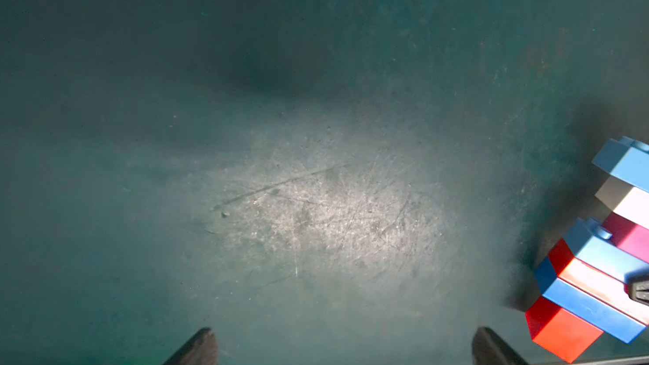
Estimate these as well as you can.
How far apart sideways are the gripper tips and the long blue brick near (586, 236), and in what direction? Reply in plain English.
The arm's lateral step to align the jaws with the long blue brick near (586, 236) is 17.0 cm right.

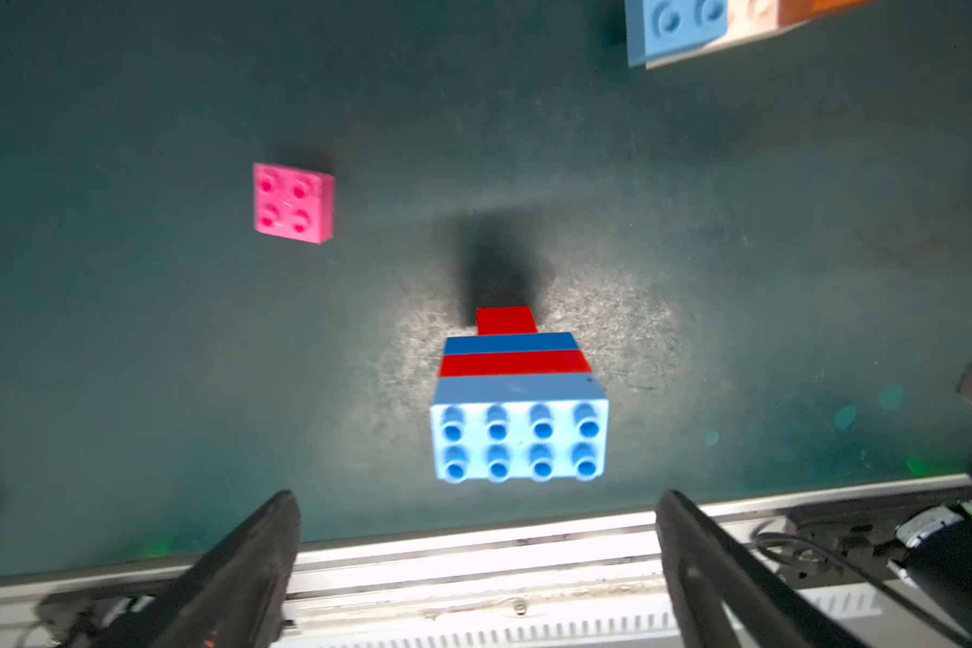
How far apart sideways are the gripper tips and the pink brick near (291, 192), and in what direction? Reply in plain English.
The arm's lateral step to align the jaws with the pink brick near (291, 192) is 9.3 cm left.

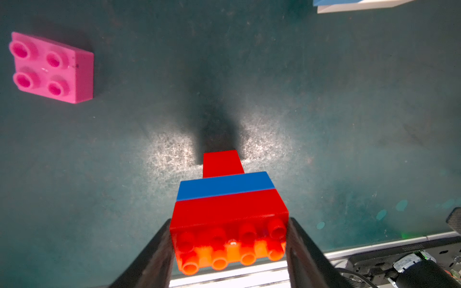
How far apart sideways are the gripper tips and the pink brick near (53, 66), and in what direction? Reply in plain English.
The arm's lateral step to align the jaws with the pink brick near (53, 66) is 10.8 cm left.

